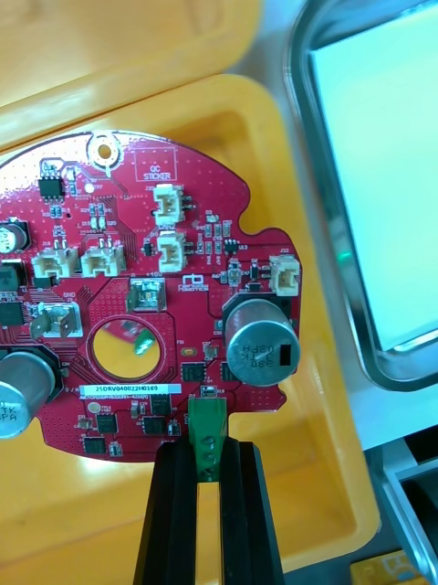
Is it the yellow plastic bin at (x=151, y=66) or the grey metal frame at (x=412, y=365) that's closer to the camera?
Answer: The yellow plastic bin.
